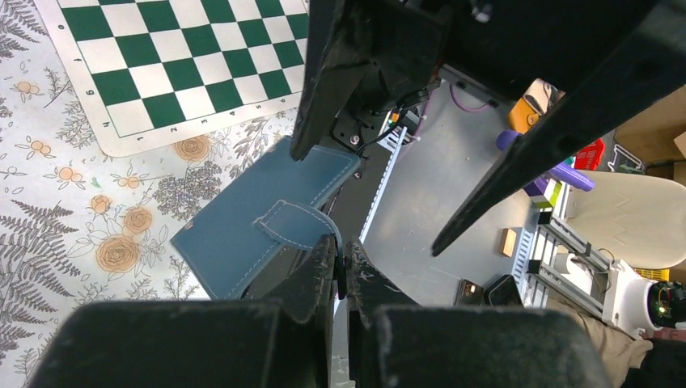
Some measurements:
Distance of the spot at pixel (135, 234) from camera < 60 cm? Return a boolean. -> True
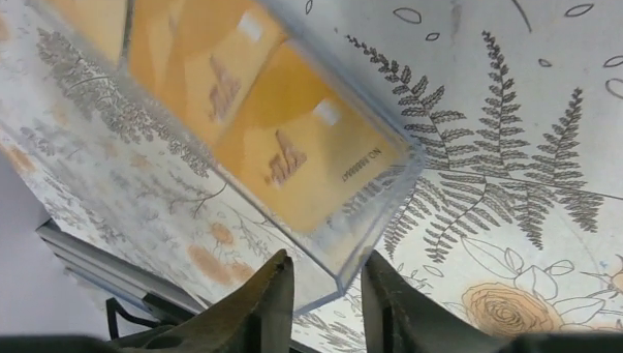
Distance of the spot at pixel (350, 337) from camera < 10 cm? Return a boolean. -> False
